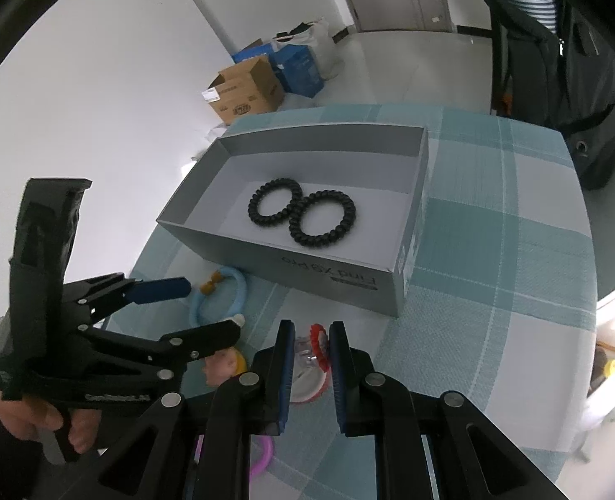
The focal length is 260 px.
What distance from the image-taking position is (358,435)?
2.32 inches

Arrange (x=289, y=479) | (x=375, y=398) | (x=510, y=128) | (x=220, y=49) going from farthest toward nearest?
(x=220, y=49) > (x=510, y=128) > (x=289, y=479) > (x=375, y=398)

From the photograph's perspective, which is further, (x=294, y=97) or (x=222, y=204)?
(x=294, y=97)

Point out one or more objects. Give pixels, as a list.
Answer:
- red ring (315, 340)

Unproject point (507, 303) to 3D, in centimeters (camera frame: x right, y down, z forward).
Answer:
(11.9, 3.1, 11.7)

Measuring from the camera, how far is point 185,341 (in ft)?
0.42

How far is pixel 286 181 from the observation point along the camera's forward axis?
22.6 cm

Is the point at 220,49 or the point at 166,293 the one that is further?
the point at 220,49

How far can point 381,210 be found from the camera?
0.18 meters

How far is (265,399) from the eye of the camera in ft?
0.22

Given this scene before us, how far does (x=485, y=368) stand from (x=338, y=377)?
95mm

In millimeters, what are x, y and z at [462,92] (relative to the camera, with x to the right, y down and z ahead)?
(688, -721, 849)

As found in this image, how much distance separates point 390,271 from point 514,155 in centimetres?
19.0

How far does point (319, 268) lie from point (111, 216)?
40.43 inches

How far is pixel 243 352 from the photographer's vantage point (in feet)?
0.55

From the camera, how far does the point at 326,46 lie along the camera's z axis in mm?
1107

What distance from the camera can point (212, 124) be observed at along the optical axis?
1038 millimetres

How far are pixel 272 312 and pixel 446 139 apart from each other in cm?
21.4
